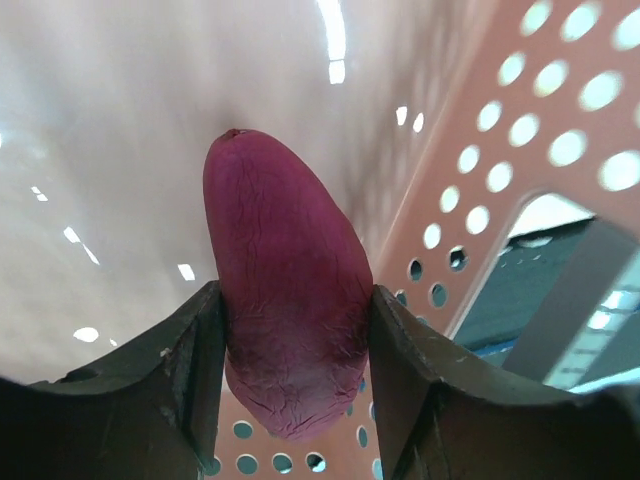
From the camera's viewpoint, the farther of the surface at column 313, row 269 and the surface at column 144, row 260 is the surface at column 144, row 260.
The camera is separated from the surface at column 246, row 348 by twelve centimetres.
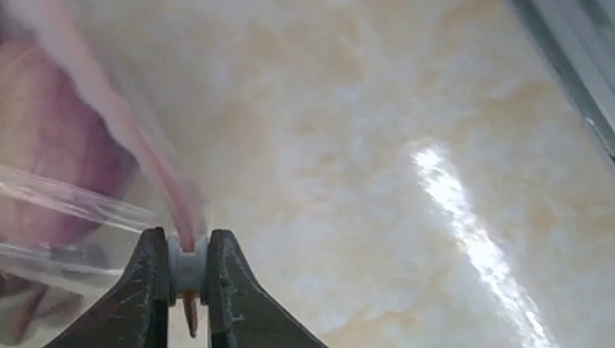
From the camera's viewpoint, the farther of the surface at column 97, row 309 and the surface at column 343, row 235 is the surface at column 343, row 235.
The camera is separated from the surface at column 392, row 267 by thirty-three centimetres.
